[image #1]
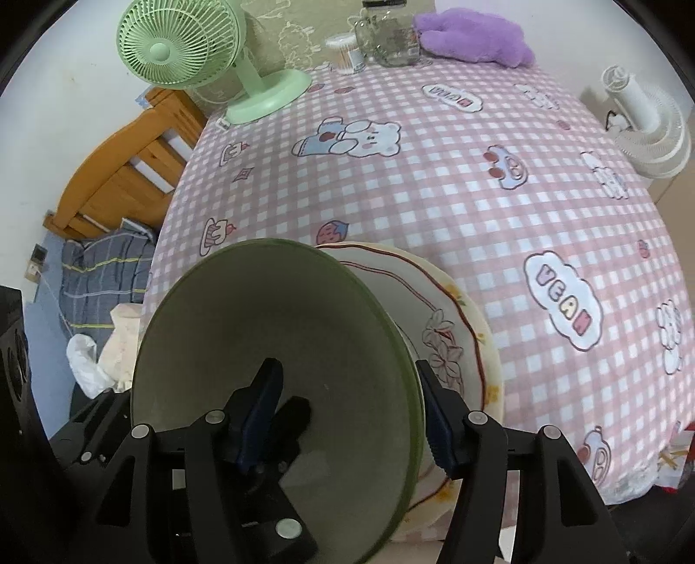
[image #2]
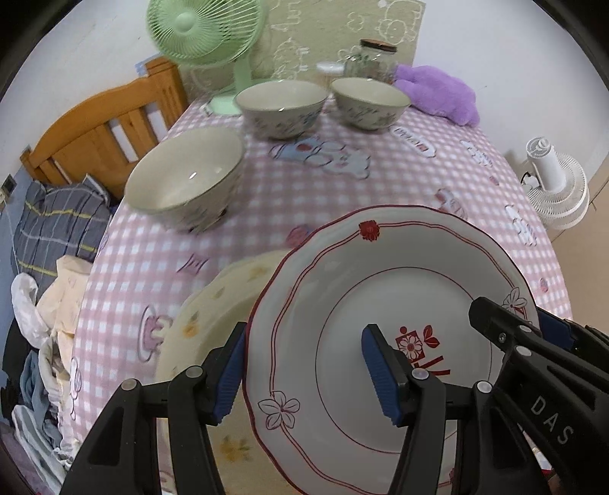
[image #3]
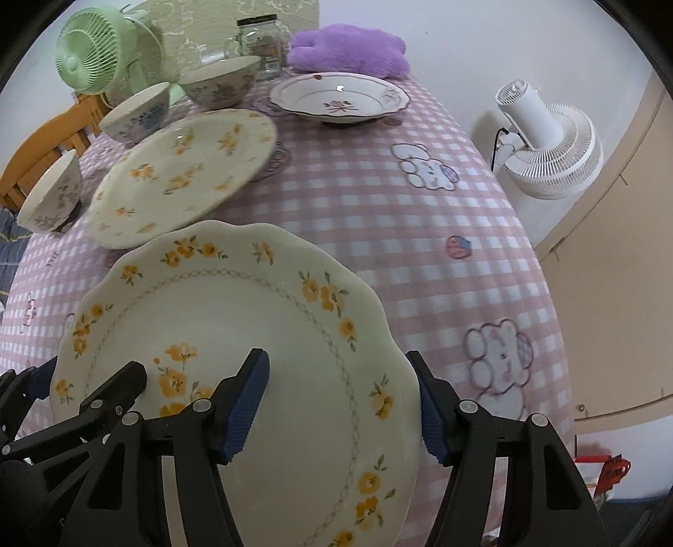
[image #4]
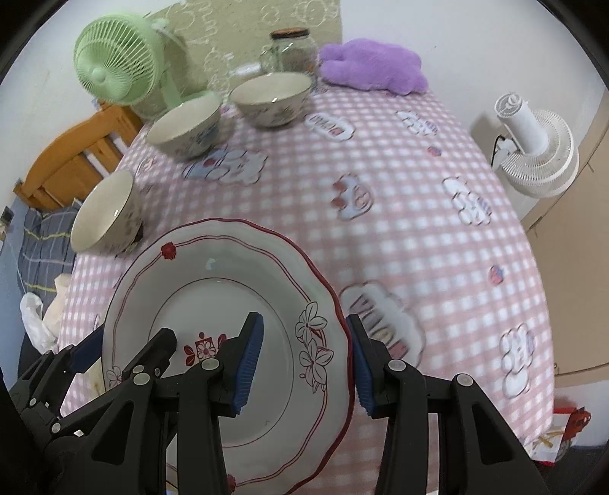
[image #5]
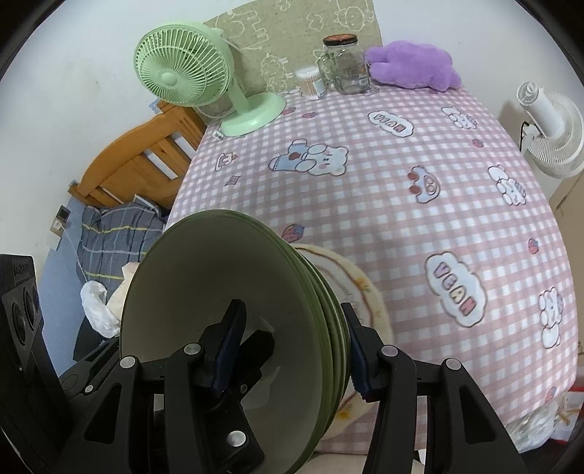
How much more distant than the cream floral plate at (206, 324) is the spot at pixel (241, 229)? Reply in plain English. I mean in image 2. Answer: Depth difference is 85 millimetres.
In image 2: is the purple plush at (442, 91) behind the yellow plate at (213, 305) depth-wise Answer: Yes.
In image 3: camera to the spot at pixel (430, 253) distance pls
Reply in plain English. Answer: The spot at pixel (430, 253) sits about 185 millimetres away.
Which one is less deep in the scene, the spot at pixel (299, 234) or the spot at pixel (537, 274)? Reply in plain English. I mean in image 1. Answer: The spot at pixel (537, 274) is closest.
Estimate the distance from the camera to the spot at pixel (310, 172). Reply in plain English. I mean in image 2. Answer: 272 millimetres, roughly.
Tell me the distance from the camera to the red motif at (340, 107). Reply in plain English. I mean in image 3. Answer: About 279 millimetres.
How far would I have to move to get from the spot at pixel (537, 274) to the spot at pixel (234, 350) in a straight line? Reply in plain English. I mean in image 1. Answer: Looks like 228 millimetres.
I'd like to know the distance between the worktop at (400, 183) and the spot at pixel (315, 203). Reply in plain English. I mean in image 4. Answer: Straight line: 110 millimetres.
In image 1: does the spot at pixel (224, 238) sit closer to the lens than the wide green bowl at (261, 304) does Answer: No.
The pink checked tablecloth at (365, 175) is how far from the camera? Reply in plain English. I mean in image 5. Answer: It's roughly 299 millimetres from the lens.
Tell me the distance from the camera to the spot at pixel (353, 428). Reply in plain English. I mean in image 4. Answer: I'd estimate 159 millimetres.
